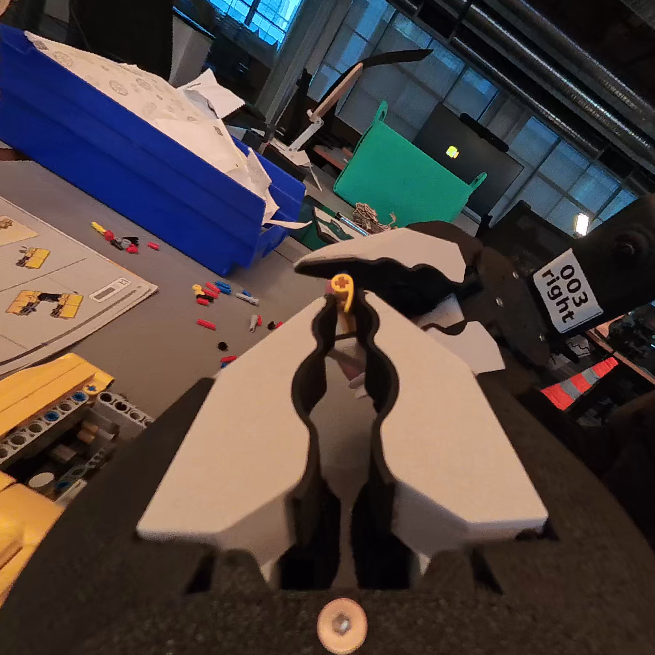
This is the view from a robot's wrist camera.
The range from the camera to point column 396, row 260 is 172 millimeters.
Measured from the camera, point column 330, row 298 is 128 millimeters away.
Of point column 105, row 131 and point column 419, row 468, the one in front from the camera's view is point column 419, row 468.
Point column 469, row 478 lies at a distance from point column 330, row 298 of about 72 millimeters.
